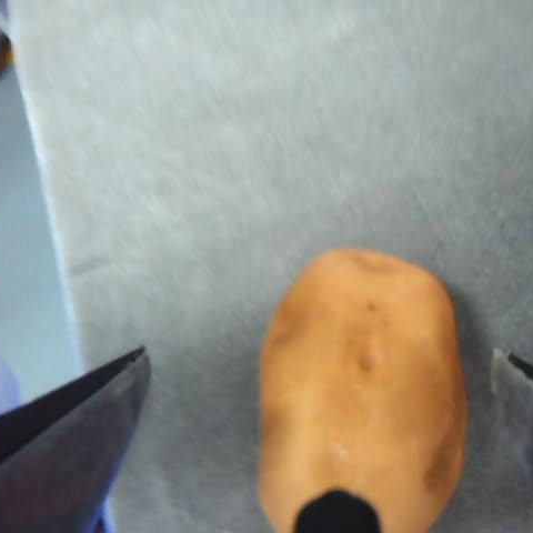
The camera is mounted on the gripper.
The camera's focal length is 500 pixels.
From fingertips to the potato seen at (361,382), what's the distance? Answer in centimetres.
~1.2 cm

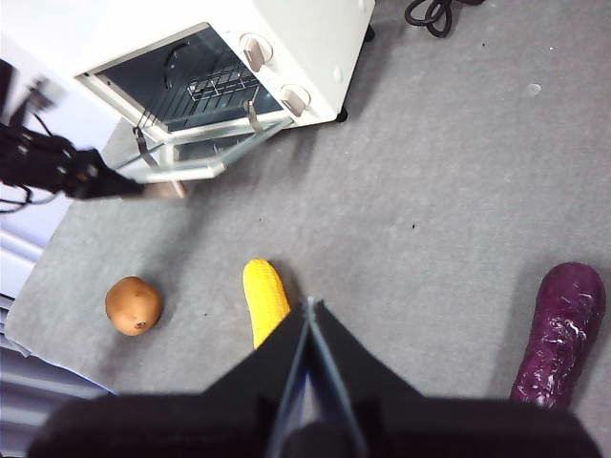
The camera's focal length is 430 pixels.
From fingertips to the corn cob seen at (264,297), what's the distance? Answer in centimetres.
~32.3 cm

